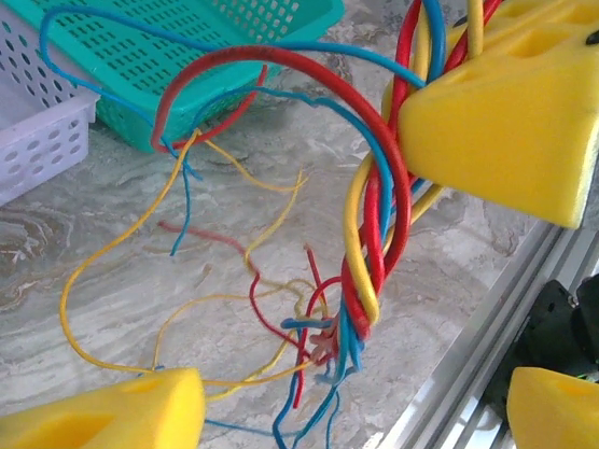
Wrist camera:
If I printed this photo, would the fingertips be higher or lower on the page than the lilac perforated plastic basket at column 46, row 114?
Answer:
lower
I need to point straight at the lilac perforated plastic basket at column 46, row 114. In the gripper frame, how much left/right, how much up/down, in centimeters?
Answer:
19.1cm left, then 2.7cm up
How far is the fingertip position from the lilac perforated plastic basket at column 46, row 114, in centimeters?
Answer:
27.4cm
